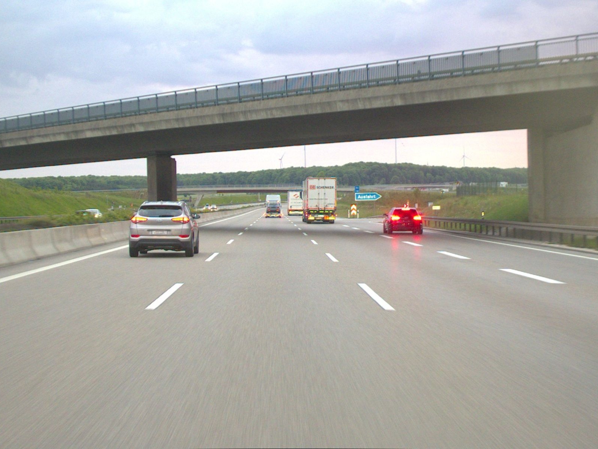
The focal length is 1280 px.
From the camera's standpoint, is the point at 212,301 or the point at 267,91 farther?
the point at 267,91

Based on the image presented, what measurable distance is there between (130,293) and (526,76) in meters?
37.5

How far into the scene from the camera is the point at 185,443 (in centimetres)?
805

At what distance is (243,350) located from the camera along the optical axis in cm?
1305

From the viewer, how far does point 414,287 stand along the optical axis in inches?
902

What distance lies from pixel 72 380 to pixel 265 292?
1056 cm

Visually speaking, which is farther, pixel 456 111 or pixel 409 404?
pixel 456 111

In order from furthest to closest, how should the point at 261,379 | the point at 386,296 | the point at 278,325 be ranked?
the point at 386,296 → the point at 278,325 → the point at 261,379

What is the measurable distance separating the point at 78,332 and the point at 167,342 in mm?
1513

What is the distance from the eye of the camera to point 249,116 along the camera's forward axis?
71.5 metres

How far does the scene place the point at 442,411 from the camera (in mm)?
9333

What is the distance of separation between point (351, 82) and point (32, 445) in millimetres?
57696

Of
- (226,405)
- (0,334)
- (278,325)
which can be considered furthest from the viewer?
(278,325)

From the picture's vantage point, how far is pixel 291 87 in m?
68.8

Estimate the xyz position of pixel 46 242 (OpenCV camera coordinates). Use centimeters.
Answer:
(-710, 51, 3595)

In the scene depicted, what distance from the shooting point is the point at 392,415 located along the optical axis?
9.12 metres

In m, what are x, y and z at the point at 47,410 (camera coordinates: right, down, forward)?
(-1.81, 1.33, 9.19)

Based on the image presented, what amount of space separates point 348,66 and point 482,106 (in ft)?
23.3

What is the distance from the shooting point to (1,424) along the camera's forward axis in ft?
28.1

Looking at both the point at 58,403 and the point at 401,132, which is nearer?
the point at 58,403

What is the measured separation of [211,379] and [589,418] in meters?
3.38

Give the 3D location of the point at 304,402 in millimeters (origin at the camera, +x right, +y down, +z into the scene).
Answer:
(38, 1333, 9649)

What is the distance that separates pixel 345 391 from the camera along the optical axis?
403 inches
